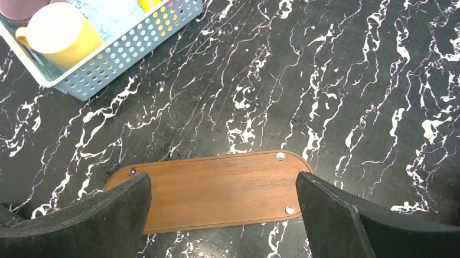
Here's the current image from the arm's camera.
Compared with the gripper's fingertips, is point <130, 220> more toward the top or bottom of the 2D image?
bottom
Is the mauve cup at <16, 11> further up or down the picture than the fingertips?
up
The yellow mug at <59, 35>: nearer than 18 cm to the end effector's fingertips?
no
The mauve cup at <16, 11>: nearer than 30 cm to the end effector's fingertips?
no
